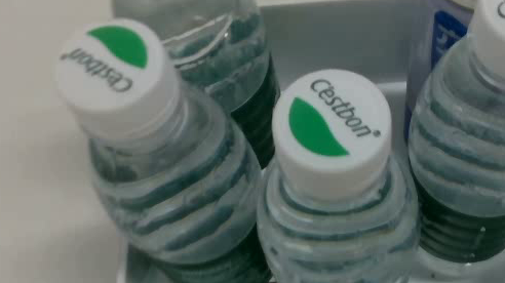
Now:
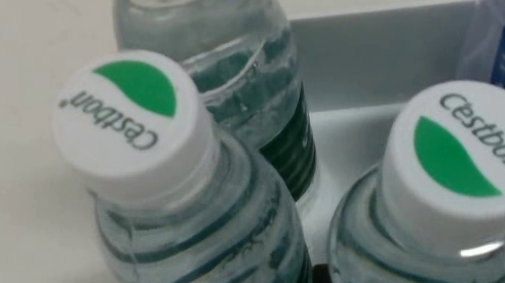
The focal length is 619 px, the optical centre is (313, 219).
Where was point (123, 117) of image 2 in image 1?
[107, 67]
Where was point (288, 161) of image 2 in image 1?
[258, 127]
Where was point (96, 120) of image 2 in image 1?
[87, 69]
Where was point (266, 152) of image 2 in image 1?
[237, 116]
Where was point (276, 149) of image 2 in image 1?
[247, 114]
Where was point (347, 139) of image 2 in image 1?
hidden
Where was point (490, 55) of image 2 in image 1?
[429, 39]
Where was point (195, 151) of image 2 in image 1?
[162, 96]
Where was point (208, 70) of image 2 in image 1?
[185, 41]
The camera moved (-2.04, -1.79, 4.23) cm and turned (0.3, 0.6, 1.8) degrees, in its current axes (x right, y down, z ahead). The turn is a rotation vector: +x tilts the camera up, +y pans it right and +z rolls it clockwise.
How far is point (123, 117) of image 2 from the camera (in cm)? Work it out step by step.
Same point in image 1: (107, 67)
Lens distortion: small
Corrected for the turn = (107, 67) rotated by (-0.3, -0.6, -1.8) degrees = (95, 77)
Disparity in y = 77 − 117 = -40 px
Pixels from centre = 77 − 219 = -142 px
Depth = (focal length × move down − pixels from centre × move ahead) / disparity = (619 × (-1.79) − (-142) × 4.23) / (-40) = (-1108.01 − (-600.66)) / (-40) = -507.35 / (-40) = 12.7 cm
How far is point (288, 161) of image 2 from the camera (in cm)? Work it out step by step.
Same point in image 1: (258, 127)
Lens distortion: small
Corrected for the turn = (258, 127) rotated by (-0.3, -0.6, -1.8) degrees = (249, 132)
Disparity in x = 249 − 288 = -39 px
Pixels from centre = 249 − 313 = -64 px
Depth = (focal length × move right − pixels from centre × move ahead) / disparity = (619 × (-2.04) − (-64) × 4.23) / (-39) = (-1262.76 − (-270.72)) / (-39) = -992.04 / (-39) = 25.4 cm
